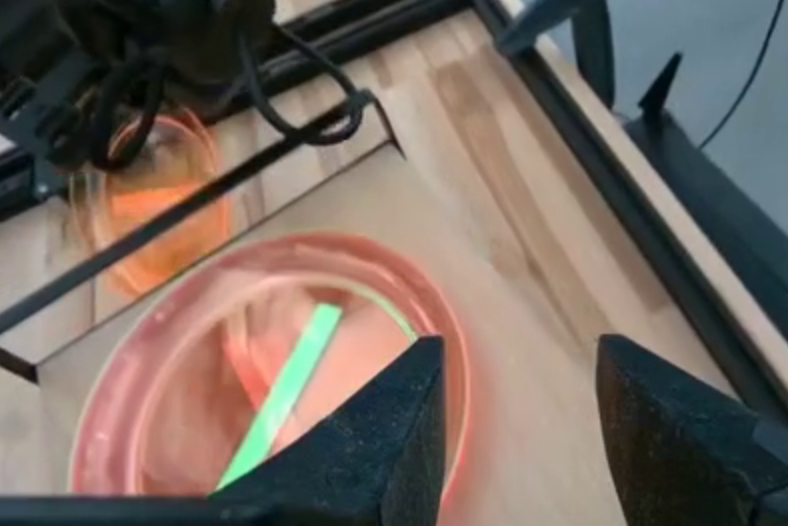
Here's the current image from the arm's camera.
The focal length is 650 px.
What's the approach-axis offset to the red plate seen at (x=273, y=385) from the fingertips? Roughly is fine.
Around 13 centimetres forward.
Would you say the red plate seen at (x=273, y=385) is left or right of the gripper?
I'm going with left.
